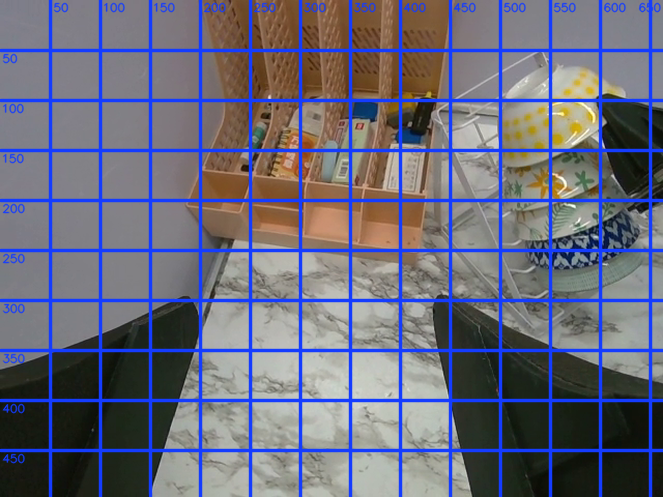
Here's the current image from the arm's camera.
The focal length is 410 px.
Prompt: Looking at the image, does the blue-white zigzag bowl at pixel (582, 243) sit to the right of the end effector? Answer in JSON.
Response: {"answer": true}

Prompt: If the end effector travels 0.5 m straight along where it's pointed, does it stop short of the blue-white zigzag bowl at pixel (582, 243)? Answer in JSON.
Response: {"answer": false}

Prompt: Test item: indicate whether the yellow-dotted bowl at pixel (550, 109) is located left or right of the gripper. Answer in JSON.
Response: {"answer": "right"}

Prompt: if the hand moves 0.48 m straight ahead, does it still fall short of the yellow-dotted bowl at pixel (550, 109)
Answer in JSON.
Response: {"answer": false}

